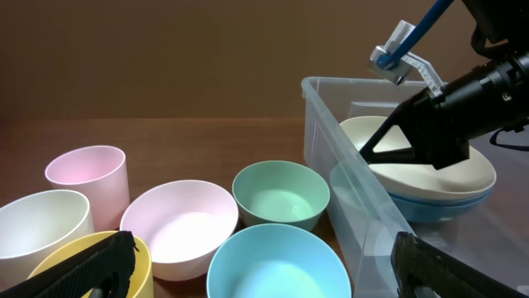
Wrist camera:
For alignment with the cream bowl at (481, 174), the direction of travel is right.
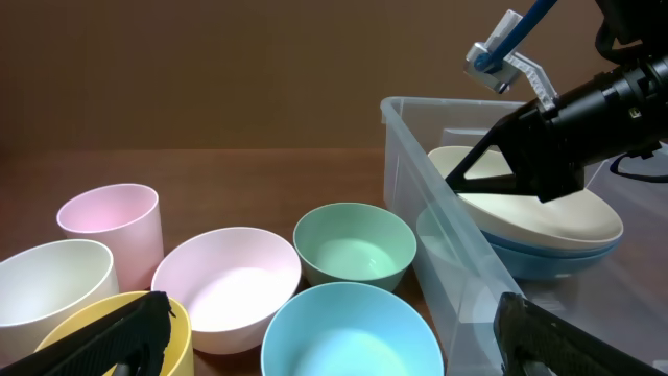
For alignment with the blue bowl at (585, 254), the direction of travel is right.
